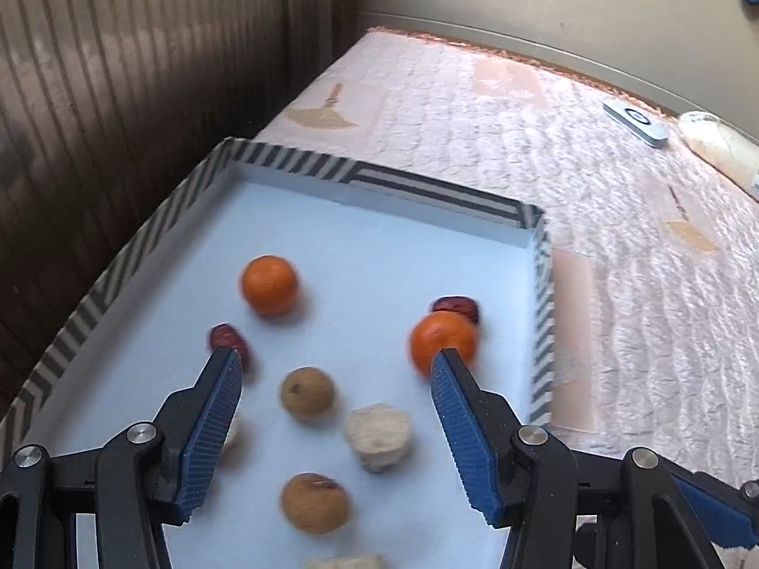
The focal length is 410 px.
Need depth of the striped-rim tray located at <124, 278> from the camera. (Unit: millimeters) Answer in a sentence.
The camera is separated from the striped-rim tray located at <124, 278> by 204 millimeters.

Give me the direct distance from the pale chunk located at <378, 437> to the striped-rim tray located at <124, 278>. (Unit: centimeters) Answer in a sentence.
The vector from the pale chunk located at <378, 437> to the striped-rim tray located at <124, 278> has a length of 15.7 centimeters.

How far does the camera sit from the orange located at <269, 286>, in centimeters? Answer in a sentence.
Looking through the camera, the orange located at <269, 286> is about 20.3 centimeters away.

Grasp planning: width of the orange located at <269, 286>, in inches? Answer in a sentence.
Width-wise, the orange located at <269, 286> comes in at 1.2 inches.

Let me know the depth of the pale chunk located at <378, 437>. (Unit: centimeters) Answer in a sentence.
The distance between the lens and the pale chunk located at <378, 437> is 15.5 centimeters.

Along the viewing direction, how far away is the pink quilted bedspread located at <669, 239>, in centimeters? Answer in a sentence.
In camera coordinates, the pink quilted bedspread located at <669, 239> has a depth of 27.2 centimeters.

